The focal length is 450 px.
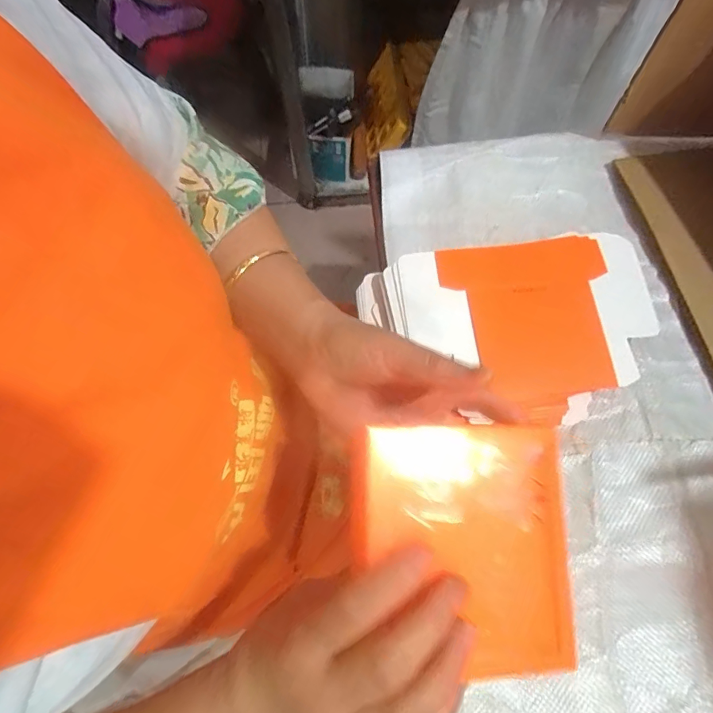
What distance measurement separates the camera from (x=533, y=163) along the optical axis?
56.6 cm

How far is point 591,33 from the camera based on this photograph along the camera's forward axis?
3.165 ft

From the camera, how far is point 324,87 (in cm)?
127.4

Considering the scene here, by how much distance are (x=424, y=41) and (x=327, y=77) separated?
17.27 inches

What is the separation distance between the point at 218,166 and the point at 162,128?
0.048 m

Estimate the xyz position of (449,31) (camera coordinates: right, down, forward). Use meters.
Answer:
(0.194, -0.682, 0.949)

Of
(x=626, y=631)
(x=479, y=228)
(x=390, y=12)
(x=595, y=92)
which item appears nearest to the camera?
(x=626, y=631)

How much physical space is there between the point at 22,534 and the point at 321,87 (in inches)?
54.47

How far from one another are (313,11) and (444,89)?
49.4cm

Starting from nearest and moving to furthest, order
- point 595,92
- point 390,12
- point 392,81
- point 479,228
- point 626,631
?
point 626,631
point 479,228
point 595,92
point 392,81
point 390,12

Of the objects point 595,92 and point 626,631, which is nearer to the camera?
point 626,631

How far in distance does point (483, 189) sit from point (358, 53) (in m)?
1.022

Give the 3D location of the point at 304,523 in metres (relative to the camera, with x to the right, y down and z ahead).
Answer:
(-0.047, 0.152, 0.411)

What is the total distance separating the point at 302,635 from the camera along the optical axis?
0.219 m

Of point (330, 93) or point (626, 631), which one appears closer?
point (626, 631)

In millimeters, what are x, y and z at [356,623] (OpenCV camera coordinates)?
(0, 123, 209)

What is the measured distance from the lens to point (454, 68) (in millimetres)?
1013

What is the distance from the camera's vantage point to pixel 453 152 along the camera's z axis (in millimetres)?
571

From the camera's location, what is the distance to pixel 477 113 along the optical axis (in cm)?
108.7

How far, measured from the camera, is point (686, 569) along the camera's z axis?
38.6cm

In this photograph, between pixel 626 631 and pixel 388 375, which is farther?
pixel 626 631

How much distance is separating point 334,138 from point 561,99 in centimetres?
57.4

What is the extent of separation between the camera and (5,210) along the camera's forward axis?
0.150m
